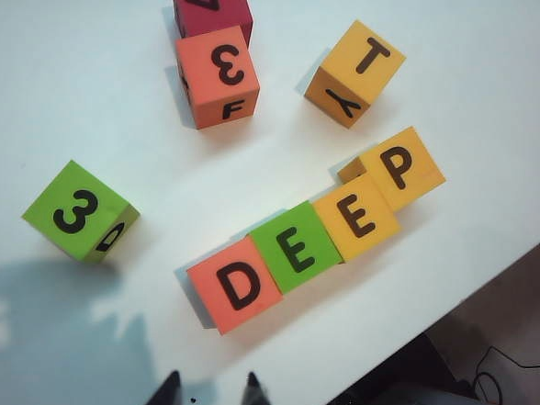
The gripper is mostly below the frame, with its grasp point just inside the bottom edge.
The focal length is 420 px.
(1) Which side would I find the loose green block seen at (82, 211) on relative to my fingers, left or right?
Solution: left
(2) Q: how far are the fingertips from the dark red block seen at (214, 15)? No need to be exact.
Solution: 0.29 m
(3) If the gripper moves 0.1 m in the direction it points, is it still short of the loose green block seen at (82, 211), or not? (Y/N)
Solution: Y
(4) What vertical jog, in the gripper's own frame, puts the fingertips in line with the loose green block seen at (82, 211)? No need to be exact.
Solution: down: 0.05 m
